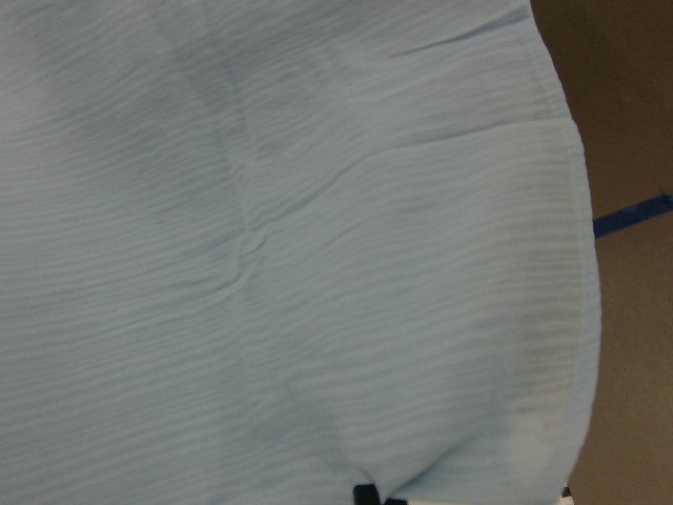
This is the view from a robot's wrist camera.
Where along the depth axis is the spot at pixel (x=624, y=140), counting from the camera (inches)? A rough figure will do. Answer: 10 inches
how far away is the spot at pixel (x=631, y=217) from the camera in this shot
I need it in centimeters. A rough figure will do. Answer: 26 centimeters
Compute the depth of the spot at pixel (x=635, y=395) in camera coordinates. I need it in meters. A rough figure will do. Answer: 0.27 meters
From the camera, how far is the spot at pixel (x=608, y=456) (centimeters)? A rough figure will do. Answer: 28 centimeters
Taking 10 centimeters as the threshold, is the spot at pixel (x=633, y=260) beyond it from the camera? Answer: Yes
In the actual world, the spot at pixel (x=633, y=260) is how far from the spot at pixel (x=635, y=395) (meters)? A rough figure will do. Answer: 0.08 meters
